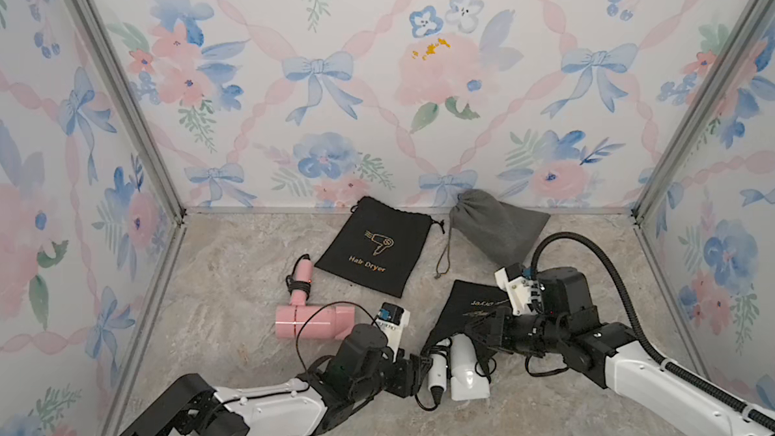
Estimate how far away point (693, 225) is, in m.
1.074
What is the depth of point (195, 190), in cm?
122.2
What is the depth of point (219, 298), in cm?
106.4
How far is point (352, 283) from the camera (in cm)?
108.8
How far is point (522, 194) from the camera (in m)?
1.229
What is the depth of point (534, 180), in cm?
119.3
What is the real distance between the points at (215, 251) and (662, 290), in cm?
103.0
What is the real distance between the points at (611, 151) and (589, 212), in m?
0.174
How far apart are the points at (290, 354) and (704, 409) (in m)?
0.703
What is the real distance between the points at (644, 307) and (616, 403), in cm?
24.6
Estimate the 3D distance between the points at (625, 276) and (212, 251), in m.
0.957
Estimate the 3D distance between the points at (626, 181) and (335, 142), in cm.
71.7
